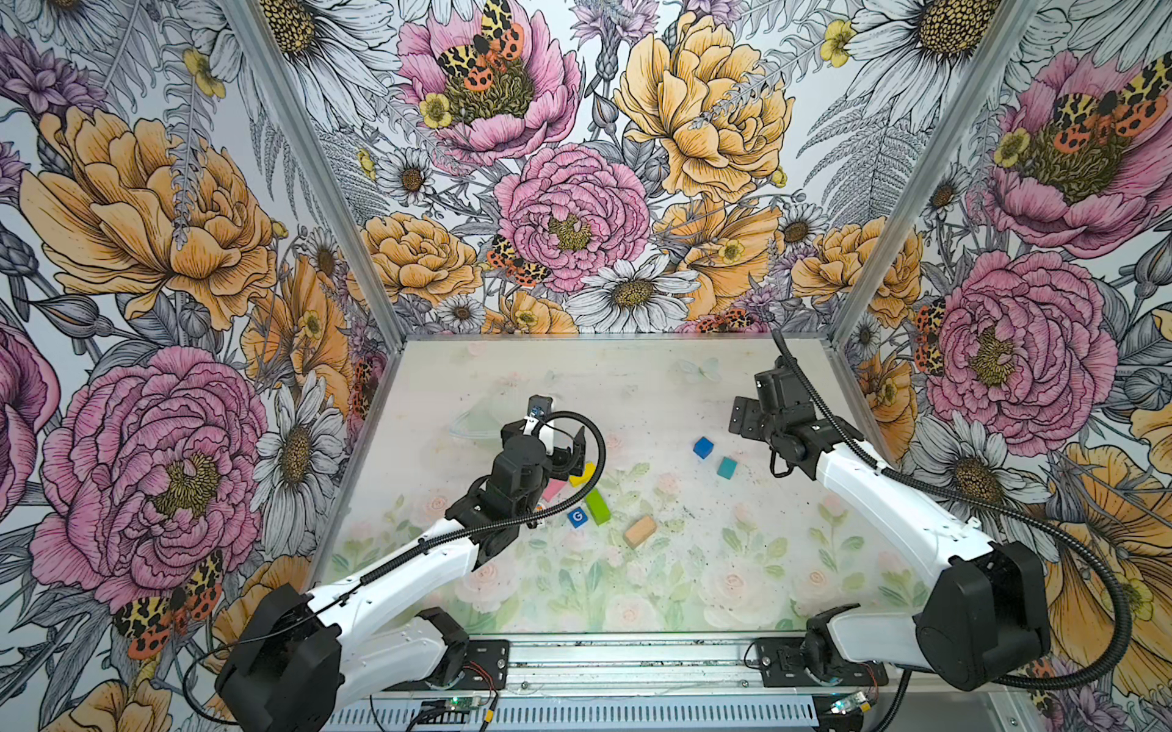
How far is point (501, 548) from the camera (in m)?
0.610
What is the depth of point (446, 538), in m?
0.536
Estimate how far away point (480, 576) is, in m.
0.847
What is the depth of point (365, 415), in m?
1.131
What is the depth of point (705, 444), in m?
1.003
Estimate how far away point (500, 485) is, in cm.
60.9
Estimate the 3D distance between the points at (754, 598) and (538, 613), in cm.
38.2
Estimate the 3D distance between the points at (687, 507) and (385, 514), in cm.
60.3
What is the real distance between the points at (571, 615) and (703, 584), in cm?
24.3
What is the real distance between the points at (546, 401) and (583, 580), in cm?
37.2
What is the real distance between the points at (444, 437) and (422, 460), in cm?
8.4
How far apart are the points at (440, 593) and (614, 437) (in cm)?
45.7
